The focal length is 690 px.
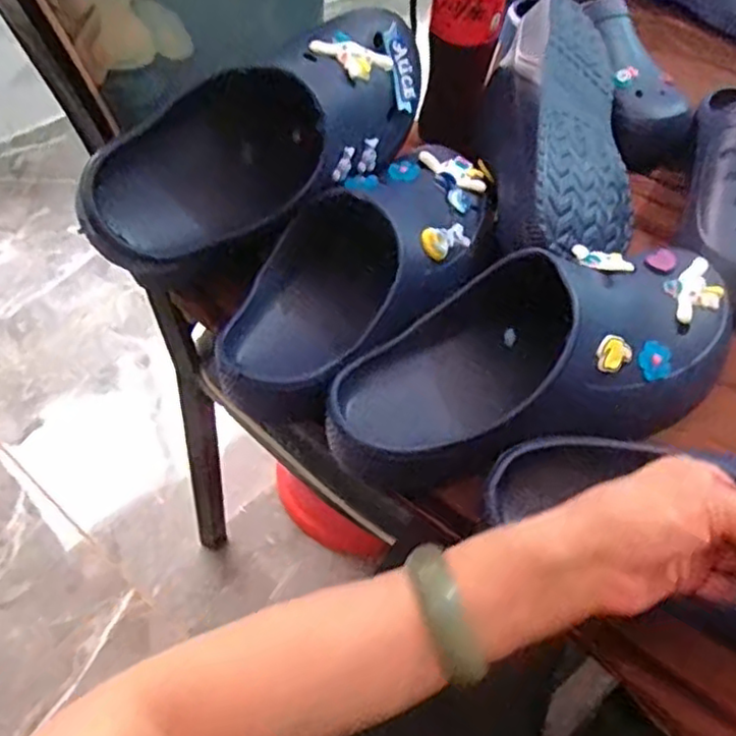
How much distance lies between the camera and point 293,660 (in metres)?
0.312

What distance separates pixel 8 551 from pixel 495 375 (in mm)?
869

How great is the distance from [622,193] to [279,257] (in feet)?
0.971

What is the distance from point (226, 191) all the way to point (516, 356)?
25.2cm

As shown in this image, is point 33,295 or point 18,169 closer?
point 33,295

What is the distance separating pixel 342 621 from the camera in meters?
0.320

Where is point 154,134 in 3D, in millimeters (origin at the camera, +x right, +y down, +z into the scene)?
(-147, -161, 482)

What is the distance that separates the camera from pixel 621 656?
39.0 centimetres

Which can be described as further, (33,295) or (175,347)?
(33,295)

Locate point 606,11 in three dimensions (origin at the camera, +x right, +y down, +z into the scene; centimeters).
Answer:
(23.6, -35.2, 69.0)

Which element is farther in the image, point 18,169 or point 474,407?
point 18,169

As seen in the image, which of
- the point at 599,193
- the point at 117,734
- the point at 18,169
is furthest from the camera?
the point at 18,169

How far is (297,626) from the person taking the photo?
318 millimetres

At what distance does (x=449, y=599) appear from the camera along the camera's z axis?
0.315 metres

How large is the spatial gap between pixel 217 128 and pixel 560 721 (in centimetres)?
88.3

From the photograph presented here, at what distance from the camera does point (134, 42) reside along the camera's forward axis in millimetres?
512

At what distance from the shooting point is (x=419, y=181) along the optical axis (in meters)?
0.554

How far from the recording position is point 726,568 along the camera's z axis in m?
0.342

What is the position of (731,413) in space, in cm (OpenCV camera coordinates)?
(25.7, 3.2, 48.3)

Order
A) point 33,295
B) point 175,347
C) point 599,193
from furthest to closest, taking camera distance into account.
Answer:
1. point 33,295
2. point 175,347
3. point 599,193

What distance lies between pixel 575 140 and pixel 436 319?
0.684 feet

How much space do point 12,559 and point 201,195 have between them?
768mm

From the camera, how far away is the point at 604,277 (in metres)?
0.468
